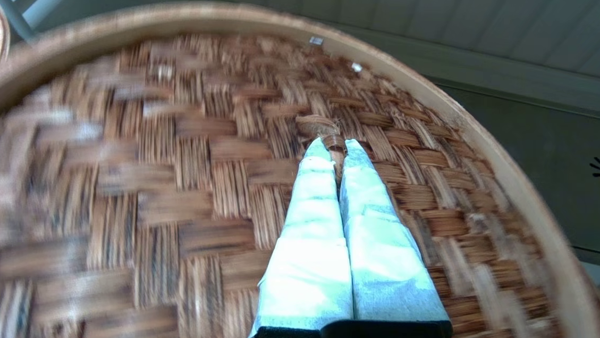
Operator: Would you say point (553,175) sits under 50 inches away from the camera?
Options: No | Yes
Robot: Yes
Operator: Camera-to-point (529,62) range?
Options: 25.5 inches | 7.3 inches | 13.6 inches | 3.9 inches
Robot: 25.5 inches
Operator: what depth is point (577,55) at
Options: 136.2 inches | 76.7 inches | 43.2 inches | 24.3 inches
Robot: 24.3 inches
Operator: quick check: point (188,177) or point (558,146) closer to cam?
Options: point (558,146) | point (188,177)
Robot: point (188,177)
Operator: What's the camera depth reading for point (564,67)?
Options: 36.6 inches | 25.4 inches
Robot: 25.4 inches
